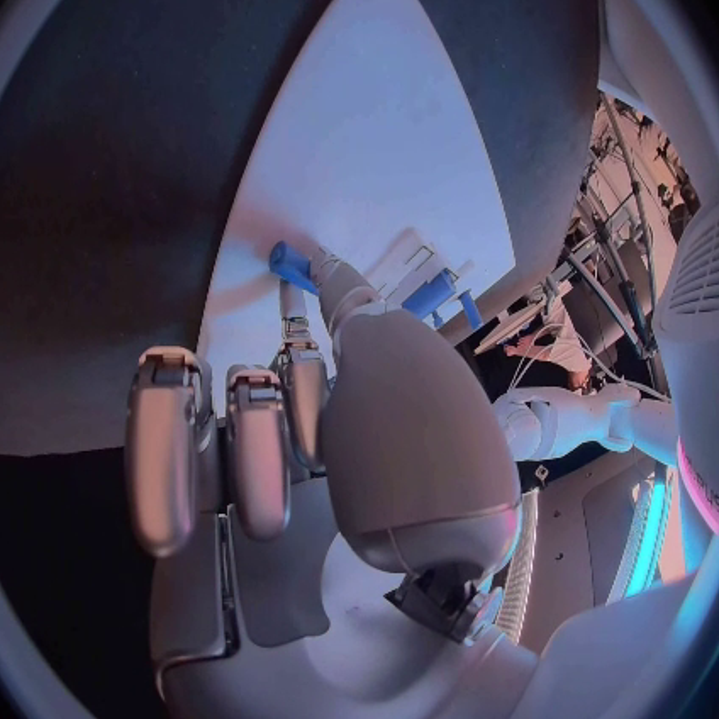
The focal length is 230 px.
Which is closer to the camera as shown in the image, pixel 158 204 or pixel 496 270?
pixel 158 204

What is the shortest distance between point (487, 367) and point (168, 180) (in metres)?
2.651

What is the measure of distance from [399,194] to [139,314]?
0.169 metres

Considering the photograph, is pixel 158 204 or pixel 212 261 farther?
pixel 212 261

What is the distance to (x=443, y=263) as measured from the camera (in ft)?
0.541

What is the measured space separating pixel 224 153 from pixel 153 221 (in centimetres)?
4.2

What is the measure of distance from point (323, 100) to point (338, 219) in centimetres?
5.4

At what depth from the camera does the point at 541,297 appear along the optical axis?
4.220ft

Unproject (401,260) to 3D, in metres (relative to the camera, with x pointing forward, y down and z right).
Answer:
(0.154, -0.056, 0.030)

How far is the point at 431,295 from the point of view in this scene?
0.598 ft

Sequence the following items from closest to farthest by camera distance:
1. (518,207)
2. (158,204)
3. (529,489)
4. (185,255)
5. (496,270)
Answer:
(158,204) < (185,255) < (518,207) < (496,270) < (529,489)

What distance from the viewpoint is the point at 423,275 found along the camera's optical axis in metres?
0.172

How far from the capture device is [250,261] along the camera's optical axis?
10.9cm

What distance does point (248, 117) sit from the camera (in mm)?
59

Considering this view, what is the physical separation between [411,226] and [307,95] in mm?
101

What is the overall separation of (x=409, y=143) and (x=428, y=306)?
0.114 metres

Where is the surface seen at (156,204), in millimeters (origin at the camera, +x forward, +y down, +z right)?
(64, -52, -86)

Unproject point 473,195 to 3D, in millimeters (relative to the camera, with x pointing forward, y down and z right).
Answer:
(141, -95, 87)

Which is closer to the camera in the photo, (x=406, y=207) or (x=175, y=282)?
(x=175, y=282)

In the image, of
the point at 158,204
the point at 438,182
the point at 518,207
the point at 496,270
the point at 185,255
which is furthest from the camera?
the point at 496,270

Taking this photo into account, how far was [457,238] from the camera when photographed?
17.7 cm

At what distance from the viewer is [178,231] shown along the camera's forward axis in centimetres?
7.9

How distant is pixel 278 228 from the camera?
3.98 inches
